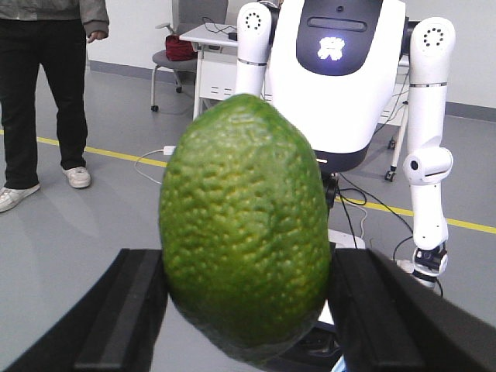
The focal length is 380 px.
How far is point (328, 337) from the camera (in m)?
1.25
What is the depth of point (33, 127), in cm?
211.3
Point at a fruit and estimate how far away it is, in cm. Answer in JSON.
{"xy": [243, 218], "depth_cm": 10.2}
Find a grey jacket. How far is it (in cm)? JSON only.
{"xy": [97, 21], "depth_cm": 184.5}
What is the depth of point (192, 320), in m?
0.12
